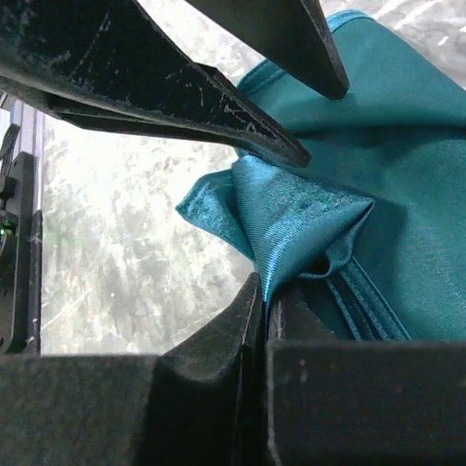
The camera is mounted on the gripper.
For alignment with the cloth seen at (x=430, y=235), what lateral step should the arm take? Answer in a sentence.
The left/right displacement of the cloth relative to the tool tip is 4.9 cm to the right.
